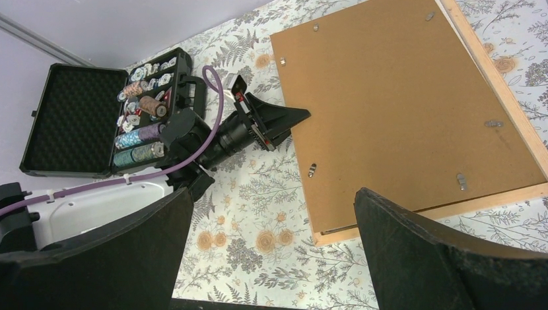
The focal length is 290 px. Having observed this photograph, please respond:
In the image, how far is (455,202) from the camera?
40.3 cm

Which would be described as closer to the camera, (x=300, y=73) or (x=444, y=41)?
(x=444, y=41)

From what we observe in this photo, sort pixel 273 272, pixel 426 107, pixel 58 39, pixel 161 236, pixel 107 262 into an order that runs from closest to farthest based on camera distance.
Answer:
pixel 107 262 → pixel 161 236 → pixel 426 107 → pixel 273 272 → pixel 58 39

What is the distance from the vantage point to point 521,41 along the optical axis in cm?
43.1

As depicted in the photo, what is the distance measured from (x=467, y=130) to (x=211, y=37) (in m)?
0.669

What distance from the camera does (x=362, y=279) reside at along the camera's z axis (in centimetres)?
43.4

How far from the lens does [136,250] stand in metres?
0.089

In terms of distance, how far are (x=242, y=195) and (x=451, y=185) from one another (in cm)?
37.0

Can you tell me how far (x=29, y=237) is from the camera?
1.043 feet

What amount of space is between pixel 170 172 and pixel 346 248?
307 mm

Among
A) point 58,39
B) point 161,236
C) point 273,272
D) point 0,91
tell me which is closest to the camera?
point 161,236

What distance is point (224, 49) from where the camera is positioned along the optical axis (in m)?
0.762

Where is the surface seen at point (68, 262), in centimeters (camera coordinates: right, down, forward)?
(-4.4, 2.3, 6.1)

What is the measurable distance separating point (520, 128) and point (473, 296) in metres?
0.458

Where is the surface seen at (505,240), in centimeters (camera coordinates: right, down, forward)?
(30.3, 11.2, 36.8)

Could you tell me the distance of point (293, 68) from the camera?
595 mm

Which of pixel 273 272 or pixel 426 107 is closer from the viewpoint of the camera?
pixel 426 107

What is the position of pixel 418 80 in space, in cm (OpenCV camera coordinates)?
(24.3, -12.6, 47.9)

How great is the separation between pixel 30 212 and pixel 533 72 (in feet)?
2.281

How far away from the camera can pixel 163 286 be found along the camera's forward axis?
11.0 cm

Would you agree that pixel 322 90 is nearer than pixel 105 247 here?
No

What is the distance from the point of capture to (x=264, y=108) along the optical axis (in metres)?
0.495

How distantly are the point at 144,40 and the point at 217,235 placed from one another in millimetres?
654
